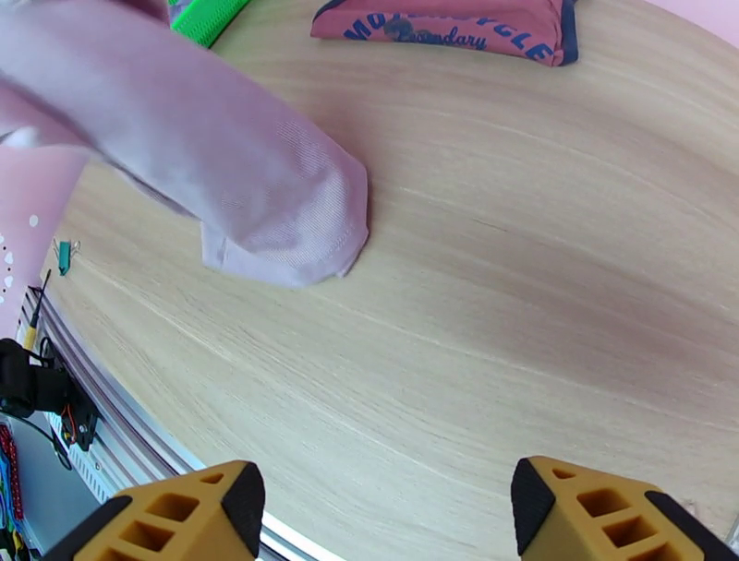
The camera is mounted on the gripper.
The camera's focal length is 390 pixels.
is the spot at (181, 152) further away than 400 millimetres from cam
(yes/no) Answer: No
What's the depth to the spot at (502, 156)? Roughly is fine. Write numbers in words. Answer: Two hundred ninety-one millimetres
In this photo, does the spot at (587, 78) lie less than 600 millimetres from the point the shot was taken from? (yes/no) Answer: Yes
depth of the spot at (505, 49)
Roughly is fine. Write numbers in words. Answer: Three hundred two millimetres
